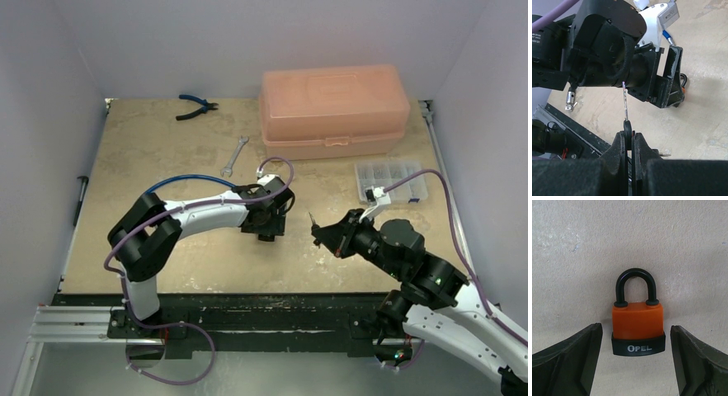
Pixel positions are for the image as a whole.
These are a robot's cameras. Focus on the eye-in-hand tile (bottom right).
the padlock at pixel x=637, y=324 distance from fingertips (inches): 0.4
